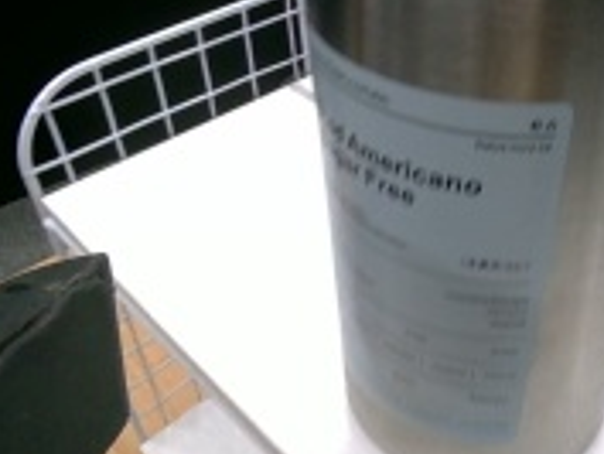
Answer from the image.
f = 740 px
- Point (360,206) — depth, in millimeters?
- 158 millimeters
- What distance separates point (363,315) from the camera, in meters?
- 0.182 meters
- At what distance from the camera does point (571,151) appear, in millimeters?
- 129 millimeters
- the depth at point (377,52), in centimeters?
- 12.9 centimeters
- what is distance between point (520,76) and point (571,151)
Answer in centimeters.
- 1.9 centimeters
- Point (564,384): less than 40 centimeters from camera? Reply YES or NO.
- YES
